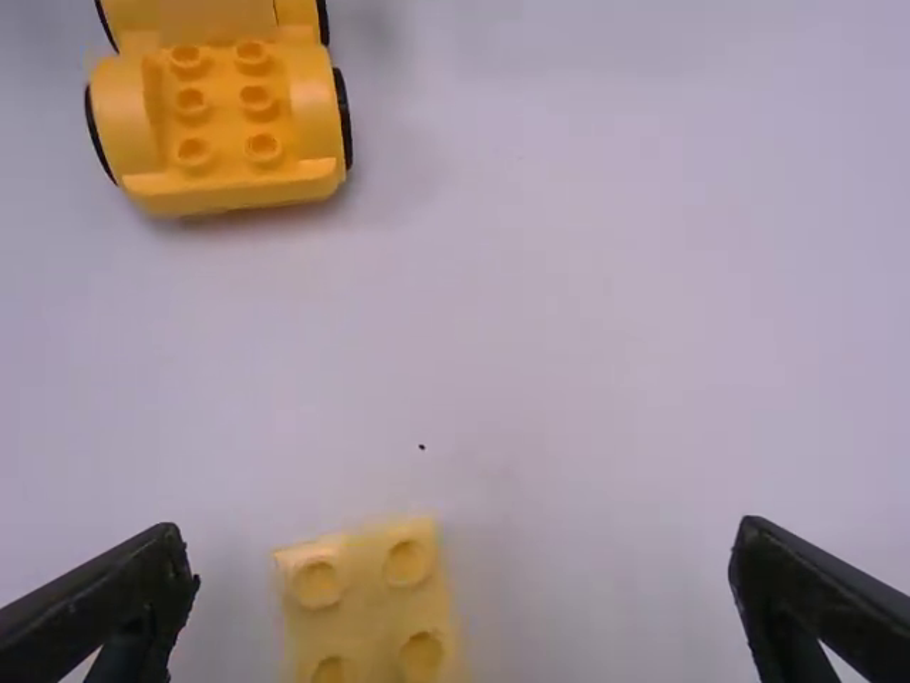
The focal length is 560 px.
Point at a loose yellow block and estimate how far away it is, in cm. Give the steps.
Location: (373, 605)
Endpoints: (283, 619), (449, 596)
Apparent size = sqrt((449 - 283)^2 + (619 - 596)^2) = 168 px
Real size ≈ 3.1 cm
Depth = focal length * real size / apparent size = 560 * 3.1 / 168 = 10.3 cm
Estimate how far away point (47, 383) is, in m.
0.131
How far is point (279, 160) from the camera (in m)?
0.137
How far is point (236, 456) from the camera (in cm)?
13.1
